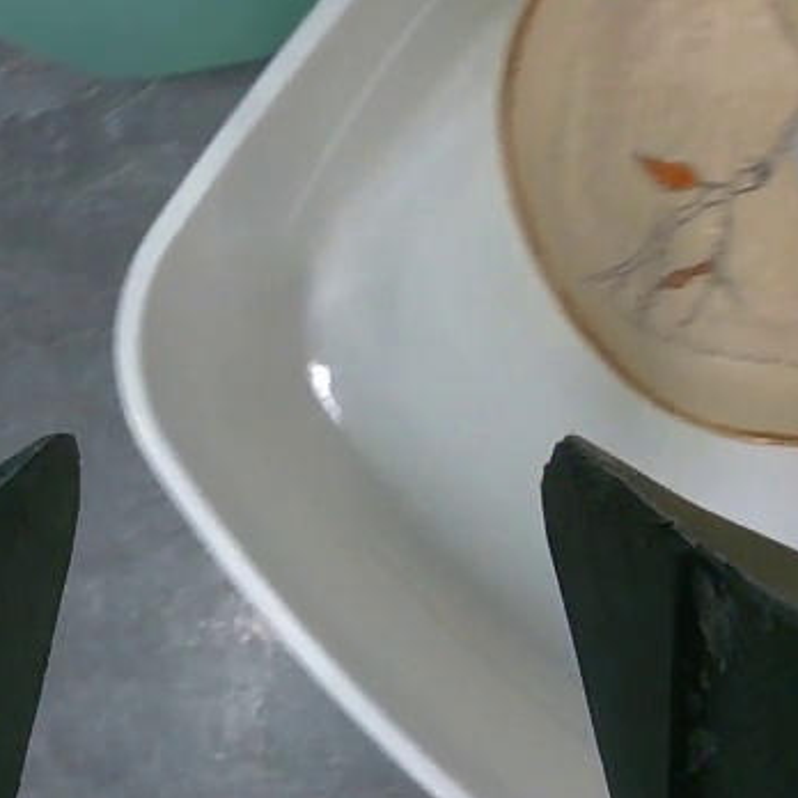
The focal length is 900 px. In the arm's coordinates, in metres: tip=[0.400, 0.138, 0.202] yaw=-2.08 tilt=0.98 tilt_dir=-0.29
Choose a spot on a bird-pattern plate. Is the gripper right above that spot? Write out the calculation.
Bird-pattern plate: pixel (780, 145)
Spot straight below the gripper: (466, 426)
Gap right in the image: about 0.105 m
Gap up in the image: about 0.091 m
Image right, in the arm's axes = (cos(yaw), sin(yaw)) = (cos(-2.08), sin(-2.08)) = (-0.487, -0.873)
Image up, in the arm's axes = (-sin(yaw), cos(yaw)) = (0.873, -0.487)
Move = gap right * image right + gap up * image up = 0.105 * (-0.487, -0.873) + 0.091 * (0.873, -0.487) = (0.028, -0.136) m
Goal = tip + move = (0.400, 0.138) + (0.028, -0.136) = (0.428, 0.002) m
Length of the move = sqrt(0.028^2 + (-0.136)^2) = 0.139 m
Lined up (within 0.02 m)? 0.139 >= 0.02, so no
